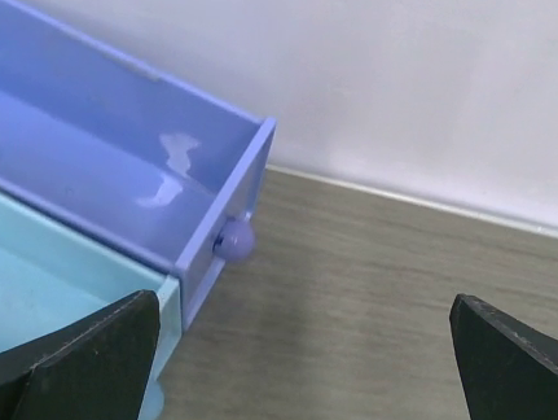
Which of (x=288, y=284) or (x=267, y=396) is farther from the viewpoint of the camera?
(x=288, y=284)

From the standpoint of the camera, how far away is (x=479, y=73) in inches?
8.71

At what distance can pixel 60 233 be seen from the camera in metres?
0.18

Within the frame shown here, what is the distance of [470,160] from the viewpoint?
272mm

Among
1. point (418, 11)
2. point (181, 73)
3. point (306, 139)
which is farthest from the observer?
point (306, 139)

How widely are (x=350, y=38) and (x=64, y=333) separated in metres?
0.17

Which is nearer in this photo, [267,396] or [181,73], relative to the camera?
[267,396]

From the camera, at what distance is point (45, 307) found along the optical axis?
228mm

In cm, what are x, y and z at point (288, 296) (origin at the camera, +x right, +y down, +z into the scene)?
(0.5, 4.3, 25.2)

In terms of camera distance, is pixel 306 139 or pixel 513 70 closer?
pixel 513 70

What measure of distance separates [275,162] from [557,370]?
221 millimetres

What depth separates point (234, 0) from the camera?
0.21 metres

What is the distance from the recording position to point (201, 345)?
0.23 meters

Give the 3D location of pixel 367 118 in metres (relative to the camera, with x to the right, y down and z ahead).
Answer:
(0.045, -0.046, 0.259)

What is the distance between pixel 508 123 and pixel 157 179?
17.9 centimetres

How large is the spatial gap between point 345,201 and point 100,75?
0.14 metres

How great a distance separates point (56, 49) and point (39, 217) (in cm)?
9.7

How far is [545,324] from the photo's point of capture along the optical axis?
10.43 inches

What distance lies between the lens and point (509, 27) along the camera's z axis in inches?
7.85

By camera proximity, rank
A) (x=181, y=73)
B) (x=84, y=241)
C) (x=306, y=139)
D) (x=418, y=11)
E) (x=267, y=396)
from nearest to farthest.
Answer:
(x=84, y=241)
(x=418, y=11)
(x=267, y=396)
(x=181, y=73)
(x=306, y=139)

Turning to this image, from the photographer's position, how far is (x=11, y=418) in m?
0.08

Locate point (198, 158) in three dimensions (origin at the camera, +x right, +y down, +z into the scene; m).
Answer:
(-0.039, -0.025, 0.255)

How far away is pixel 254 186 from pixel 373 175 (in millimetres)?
82
